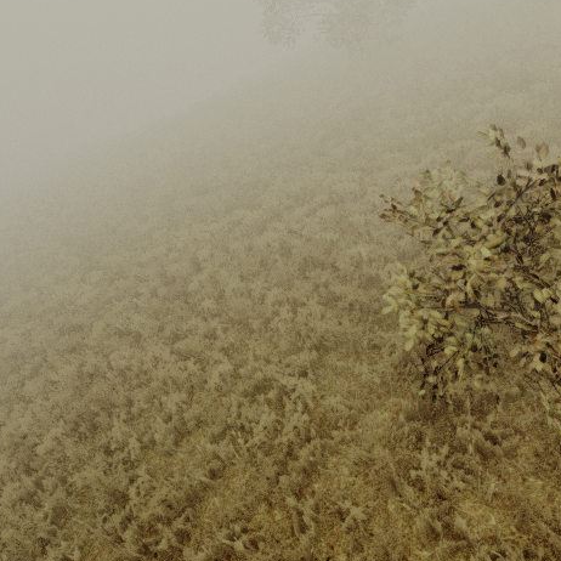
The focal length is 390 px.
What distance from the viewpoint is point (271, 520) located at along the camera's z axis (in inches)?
191

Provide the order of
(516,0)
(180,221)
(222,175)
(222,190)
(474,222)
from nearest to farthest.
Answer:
(474,222)
(180,221)
(222,190)
(222,175)
(516,0)

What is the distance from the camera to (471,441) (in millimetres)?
4581

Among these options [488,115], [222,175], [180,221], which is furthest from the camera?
[222,175]

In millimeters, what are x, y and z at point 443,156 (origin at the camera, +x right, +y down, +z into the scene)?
(3719, -2912, 9222)

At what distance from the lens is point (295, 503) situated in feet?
15.4

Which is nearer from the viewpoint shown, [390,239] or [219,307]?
[390,239]

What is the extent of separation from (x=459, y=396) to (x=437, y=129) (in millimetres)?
7955

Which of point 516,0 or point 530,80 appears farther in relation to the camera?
point 516,0

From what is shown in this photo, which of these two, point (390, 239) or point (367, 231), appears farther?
point (367, 231)

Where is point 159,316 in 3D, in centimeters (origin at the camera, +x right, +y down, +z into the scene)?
(-278, 79, 867)

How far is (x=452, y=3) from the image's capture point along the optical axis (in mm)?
26835

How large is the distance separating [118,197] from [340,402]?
16.6 m

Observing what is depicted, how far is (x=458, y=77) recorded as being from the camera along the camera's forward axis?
44.3ft

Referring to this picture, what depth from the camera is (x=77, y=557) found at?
4.78 meters

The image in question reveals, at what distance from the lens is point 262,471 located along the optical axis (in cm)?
511

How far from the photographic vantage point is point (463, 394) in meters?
4.94

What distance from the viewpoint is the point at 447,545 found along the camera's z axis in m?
4.00

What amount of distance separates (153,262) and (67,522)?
709 cm

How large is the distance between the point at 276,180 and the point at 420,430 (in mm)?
9596

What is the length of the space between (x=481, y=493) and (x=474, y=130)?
8694 mm

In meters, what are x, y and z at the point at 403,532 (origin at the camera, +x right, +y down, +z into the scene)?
(1.18, 2.46, 4.14)

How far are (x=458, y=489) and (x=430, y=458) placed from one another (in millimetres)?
583
